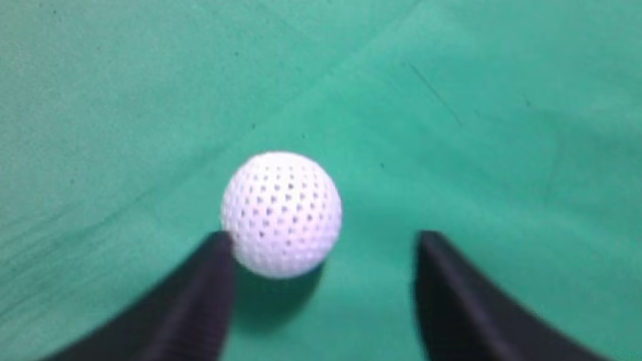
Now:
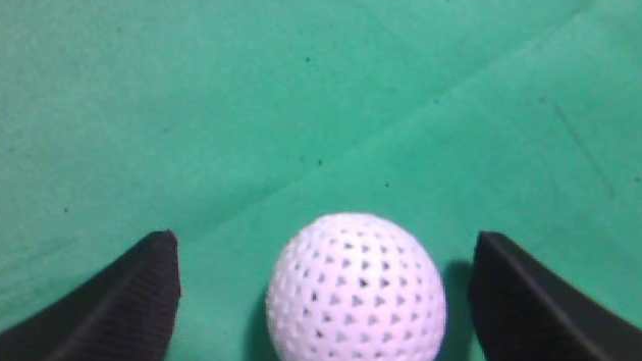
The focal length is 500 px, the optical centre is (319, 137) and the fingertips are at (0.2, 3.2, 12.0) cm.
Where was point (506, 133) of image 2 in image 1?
[382, 90]
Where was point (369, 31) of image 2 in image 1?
[277, 29]
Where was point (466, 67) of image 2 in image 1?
[349, 48]
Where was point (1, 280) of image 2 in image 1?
[29, 239]
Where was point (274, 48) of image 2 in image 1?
[211, 48]
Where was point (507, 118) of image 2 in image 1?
[381, 80]
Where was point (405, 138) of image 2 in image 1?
[311, 102]
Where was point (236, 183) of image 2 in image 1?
[195, 147]
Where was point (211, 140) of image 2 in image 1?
[173, 119]
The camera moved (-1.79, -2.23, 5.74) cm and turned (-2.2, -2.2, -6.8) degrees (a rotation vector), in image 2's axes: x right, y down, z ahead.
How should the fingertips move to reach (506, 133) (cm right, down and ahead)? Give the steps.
In image 1: (382, 90)
Lens distortion: small
With the camera's turn undone = (382, 90) rotated by (2.2, 2.2, 6.8) degrees = (408, 79)
Shift in x = 408 - 506 = -98 px
Pixels from centre = 408 - 319 = 89 px
Depth = (focal length * move right - pixels from centre * move ahead) / shift = (500 * (-1.79) - 89 * 5.74) / (-98) = (-895 - 510.86) / (-98) = -1405.86 / (-98) = 14.3 cm
Right of the camera = (x - centre x) * depth / focal length = (506 - 319) * 14.3 / 500 = 5.3 cm
Down from the camera = (y - centre y) * depth / focal length = (133 - 137) * 14.3 / 500 = -0.1 cm
Offset = (right, down, depth) - fingertips = (5.3, -0.1, 14.3) - (0.2, 3.2, 12.0) = (5.1, -3.3, 2.3) cm
Between the fingers? no
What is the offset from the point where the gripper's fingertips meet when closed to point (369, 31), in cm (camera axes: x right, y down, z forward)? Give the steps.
In image 1: (277, 29)
Lens distortion: small
With the camera's turn undone = (277, 29) rotated by (2.2, 2.2, 6.8) degrees = (310, 6)
Shift in x = 310 - 369 = -59 px
Pixels from centre = 310 - 319 = -9 px
Depth = (focal length * move right - pixels from centre * move ahead) / shift = (500 * (-1.79) - (-9) * 5.74) / (-59) = (-895 - (-51.66)) / (-59) = -843.34 / (-59) = 14.3 cm
Right of the camera = (x - centre x) * depth / focal length = (369 - 319) * 14.3 / 500 = 1.4 cm
Down from the camera = (y - centre y) * depth / focal length = (31 - 137) * 14.3 / 500 = -3.0 cm
Offset = (right, down, depth) - fingertips = (1.4, -3.0, 14.3) - (0.2, 3.2, 12.0) = (1.2, -6.2, 2.3) cm
Between the fingers? no
